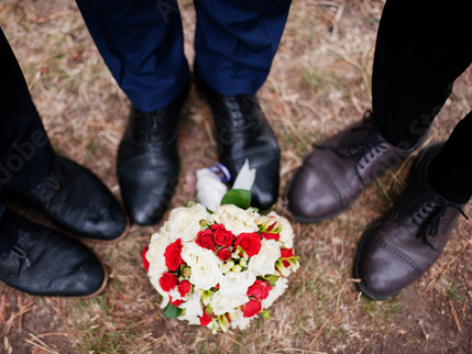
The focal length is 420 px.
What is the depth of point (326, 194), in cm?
72.9
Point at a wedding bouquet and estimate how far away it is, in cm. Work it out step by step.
Location: (220, 262)
Opposite edges: (150, 279), (292, 245)
Size in the image = sqrt((292 - 150)^2 + (279 - 245)^2) = 146 px
True size ≈ 18.3 cm
Depth = focal length * true size / size in the image = 420 * 18.3 / 146 = 52.6 cm
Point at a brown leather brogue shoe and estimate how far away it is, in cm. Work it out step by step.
Location: (406, 235)
Opposite edges: (370, 297), (441, 144)
Size in the image = sqrt((441 - 370)^2 + (297 - 144)^2) = 169 px
True size ≈ 27.5 cm
Depth = focal length * true size / size in the image = 420 * 27.5 / 169 = 68.3 cm
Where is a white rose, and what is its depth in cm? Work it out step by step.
Location: (201, 265)
Opposite edges: (187, 243), (215, 285)
Size in the image = sqrt((215 - 187)^2 + (285 - 243)^2) = 50 px
True size ≈ 5.9 cm
Depth = focal length * true size / size in the image = 420 * 5.9 / 50 = 49.6 cm
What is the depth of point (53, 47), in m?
0.960
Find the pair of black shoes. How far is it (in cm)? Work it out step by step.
Location: (163, 157)
Opposite edges: (117, 170), (273, 133)
Size in the image = sqrt((273 - 117)^2 + (170 - 133)^2) = 160 px
True size ≈ 28.7 cm
Depth = focal length * true size / size in the image = 420 * 28.7 / 160 = 75.3 cm
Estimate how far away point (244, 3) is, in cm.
57.0
